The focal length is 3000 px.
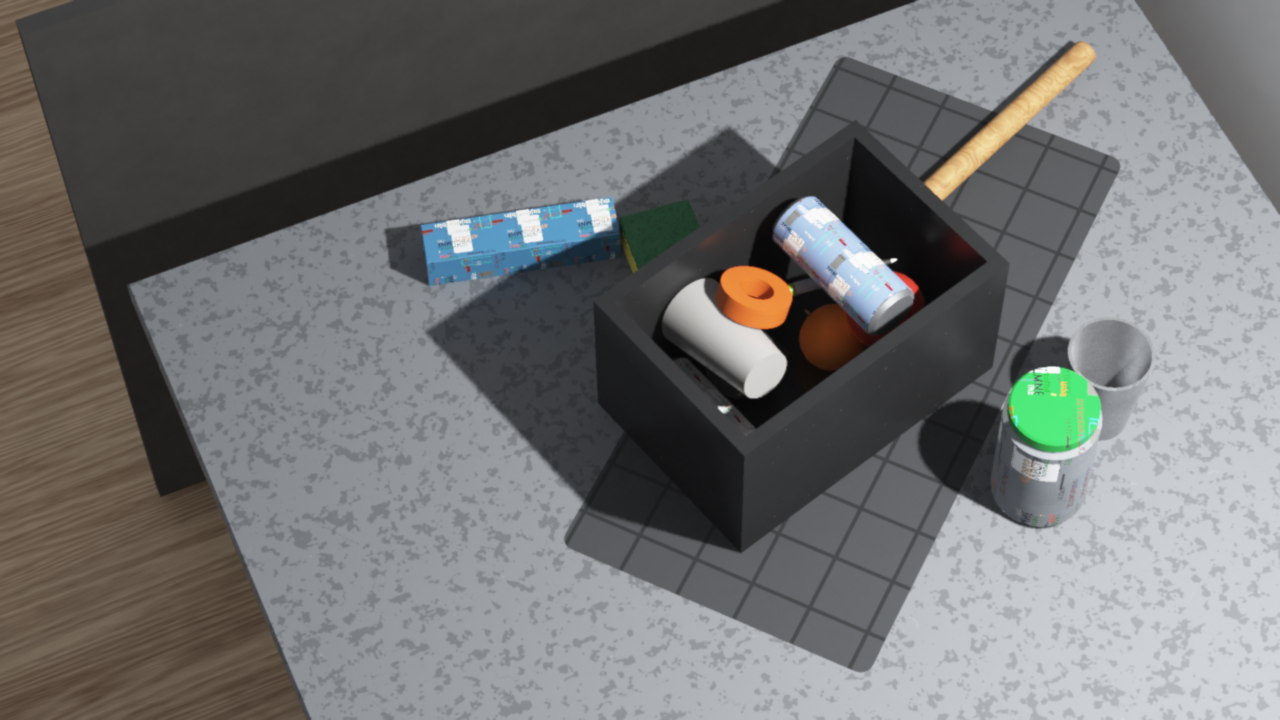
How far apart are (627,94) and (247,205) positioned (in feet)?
1.426

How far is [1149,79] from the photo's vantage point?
289.7 cm

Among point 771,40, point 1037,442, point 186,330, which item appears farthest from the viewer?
point 771,40

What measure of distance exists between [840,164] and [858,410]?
0.237 metres

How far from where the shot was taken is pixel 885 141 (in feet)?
9.387

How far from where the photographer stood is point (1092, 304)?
2.761 meters

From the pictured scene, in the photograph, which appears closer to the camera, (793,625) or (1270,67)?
(793,625)

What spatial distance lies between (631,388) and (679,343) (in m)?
0.061

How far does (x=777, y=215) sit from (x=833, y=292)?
102mm

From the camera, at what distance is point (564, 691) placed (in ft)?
8.396

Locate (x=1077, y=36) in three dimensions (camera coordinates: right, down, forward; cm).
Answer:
(42.7, -31.6, 292.6)

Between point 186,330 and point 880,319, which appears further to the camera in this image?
point 186,330

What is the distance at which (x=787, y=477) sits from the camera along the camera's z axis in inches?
101.52

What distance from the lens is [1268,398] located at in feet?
8.875

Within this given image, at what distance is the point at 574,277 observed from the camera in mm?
2783

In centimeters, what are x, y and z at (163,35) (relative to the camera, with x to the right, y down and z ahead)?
(-45.5, -31.0, 285.9)

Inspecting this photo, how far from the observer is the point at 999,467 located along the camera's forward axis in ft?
8.533

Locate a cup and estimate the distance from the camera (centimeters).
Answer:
(722,340), 259.8 centimeters
